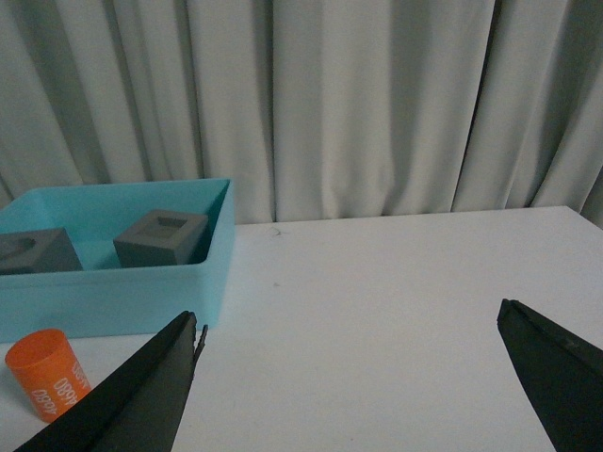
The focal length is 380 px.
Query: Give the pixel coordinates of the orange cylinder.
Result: (x=46, y=372)
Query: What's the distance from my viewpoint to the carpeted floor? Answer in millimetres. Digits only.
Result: No carpeted floor visible
